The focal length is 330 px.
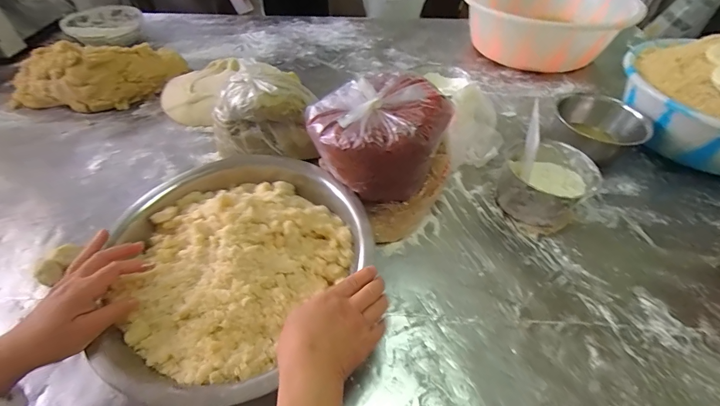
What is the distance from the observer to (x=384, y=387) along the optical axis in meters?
0.433

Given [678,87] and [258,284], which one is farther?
[678,87]

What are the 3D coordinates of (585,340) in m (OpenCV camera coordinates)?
(0.317, 0.193, 0.470)

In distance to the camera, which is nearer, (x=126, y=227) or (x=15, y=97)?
(x=126, y=227)

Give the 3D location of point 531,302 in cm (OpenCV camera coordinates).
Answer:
(26.0, 15.1, 50.8)

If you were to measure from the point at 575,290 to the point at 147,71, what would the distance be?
3.512 feet

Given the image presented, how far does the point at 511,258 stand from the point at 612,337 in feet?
0.541

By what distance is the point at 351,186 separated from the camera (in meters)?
0.514

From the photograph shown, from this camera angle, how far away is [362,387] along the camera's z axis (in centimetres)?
43.4

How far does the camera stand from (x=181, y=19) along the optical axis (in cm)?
120.1

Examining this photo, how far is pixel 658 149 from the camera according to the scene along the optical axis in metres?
0.714

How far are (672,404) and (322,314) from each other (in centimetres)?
45.2

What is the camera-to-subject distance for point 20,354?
334 mm

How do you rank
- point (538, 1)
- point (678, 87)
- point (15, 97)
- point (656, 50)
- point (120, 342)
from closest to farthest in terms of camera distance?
1. point (120, 342)
2. point (678, 87)
3. point (656, 50)
4. point (15, 97)
5. point (538, 1)

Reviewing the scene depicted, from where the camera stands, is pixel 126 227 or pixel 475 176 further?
pixel 475 176

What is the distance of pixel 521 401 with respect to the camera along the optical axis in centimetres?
41.9

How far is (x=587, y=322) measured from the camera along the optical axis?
0.487 m

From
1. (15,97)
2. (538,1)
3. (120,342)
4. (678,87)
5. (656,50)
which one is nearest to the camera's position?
(120,342)

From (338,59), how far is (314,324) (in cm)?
88.5

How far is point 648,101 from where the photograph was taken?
0.697 m

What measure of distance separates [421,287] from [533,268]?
0.621 ft

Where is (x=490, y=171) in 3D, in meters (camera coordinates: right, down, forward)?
(0.273, -0.065, 0.698)

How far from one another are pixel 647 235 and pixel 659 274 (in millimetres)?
87
